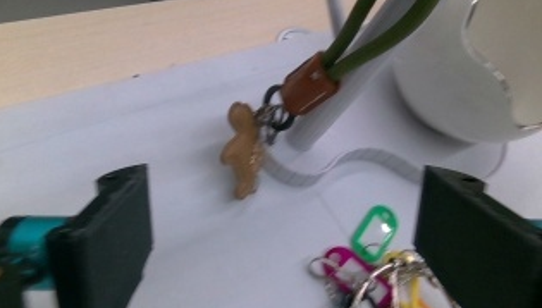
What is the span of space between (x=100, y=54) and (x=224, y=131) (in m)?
0.109

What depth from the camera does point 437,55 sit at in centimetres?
24.9

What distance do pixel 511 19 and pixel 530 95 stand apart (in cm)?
6.6

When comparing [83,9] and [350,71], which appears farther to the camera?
[83,9]

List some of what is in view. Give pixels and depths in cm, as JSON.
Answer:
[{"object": "keychain", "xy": [248, 147], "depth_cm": 22.1}]

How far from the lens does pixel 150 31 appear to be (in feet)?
0.959

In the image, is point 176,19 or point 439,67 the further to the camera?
point 176,19

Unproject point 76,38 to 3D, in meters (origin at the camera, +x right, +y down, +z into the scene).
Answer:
(-0.140, -0.083, 0.263)

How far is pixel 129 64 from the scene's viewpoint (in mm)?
271

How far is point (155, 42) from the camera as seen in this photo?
0.290 m

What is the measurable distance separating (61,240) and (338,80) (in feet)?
0.487

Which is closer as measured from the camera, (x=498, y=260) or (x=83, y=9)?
(x=498, y=260)

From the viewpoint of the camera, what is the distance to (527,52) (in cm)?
31.1

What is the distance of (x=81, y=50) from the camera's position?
260 millimetres

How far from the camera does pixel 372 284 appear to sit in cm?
21.7

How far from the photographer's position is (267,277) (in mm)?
211

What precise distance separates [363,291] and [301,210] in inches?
2.40

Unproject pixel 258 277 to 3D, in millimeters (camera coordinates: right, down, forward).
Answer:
(-7, 71, 209)
